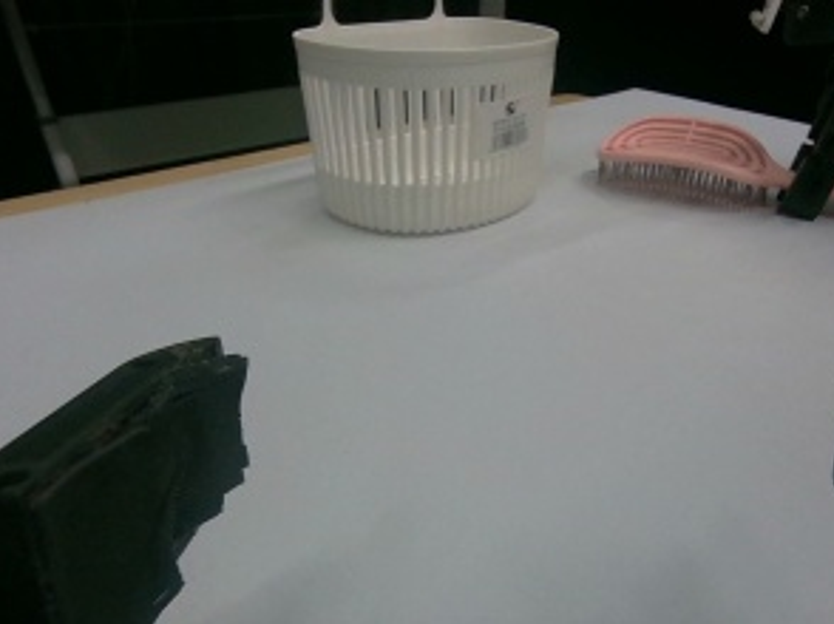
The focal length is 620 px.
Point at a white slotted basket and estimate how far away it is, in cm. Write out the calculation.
Pixel: (424, 126)
Edges: (307, 117), (546, 117)
Span in the image = 546 - 307 = 239 px
Physical span ≈ 13.8 cm
Distance from the camera = focal length * physical span / span in the image = 620 * 13.8 / 239 = 35.8 cm
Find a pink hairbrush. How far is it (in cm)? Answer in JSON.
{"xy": [685, 143], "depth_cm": 44.2}
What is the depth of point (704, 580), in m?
0.17
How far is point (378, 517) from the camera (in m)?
0.19
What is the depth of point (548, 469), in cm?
20.8
